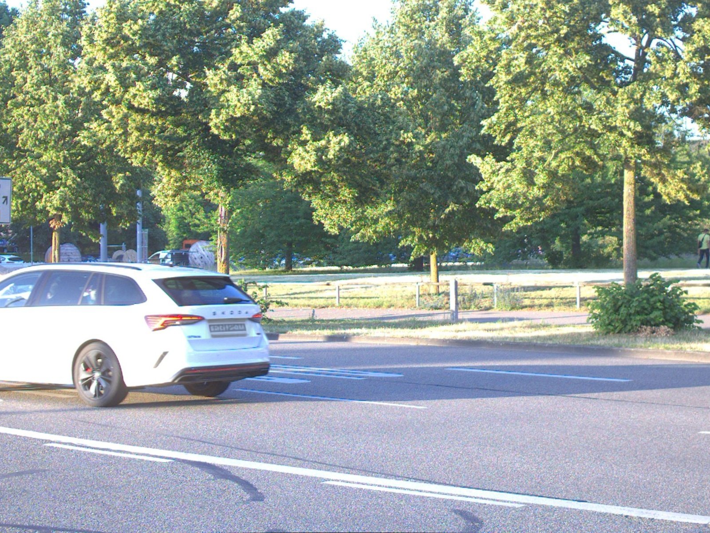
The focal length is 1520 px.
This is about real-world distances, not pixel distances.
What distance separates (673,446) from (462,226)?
1103 inches

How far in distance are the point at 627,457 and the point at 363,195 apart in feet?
71.5

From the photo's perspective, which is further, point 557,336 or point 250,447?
point 557,336

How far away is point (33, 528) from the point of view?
8.41 m

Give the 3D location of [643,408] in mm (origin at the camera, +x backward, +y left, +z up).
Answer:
(-15823, -2993, -1460)

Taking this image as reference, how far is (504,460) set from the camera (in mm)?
11507

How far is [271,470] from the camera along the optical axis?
10.8 m

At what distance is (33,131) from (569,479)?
1539 inches

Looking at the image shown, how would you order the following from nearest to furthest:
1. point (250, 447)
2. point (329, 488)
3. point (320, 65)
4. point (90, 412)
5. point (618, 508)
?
point (618, 508)
point (329, 488)
point (250, 447)
point (90, 412)
point (320, 65)

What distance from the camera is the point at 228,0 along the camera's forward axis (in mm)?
32349

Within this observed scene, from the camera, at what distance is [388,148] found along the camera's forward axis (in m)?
33.1

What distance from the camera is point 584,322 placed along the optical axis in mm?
31728

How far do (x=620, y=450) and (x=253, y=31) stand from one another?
2164 centimetres

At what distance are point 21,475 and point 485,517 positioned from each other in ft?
11.3

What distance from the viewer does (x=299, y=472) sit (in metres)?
10.7

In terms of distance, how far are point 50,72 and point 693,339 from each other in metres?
23.8

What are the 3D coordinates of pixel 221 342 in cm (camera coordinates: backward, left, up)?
(-1455, 128, -72)

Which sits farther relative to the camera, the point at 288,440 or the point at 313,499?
the point at 288,440

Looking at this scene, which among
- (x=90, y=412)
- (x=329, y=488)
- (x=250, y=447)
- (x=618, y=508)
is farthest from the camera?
(x=90, y=412)

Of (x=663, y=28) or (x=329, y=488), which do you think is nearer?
(x=329, y=488)

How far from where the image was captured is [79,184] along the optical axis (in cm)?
4407

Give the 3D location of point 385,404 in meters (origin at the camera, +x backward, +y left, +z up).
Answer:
(-15.85, -0.32, -1.43)

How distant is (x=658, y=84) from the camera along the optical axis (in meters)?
25.8
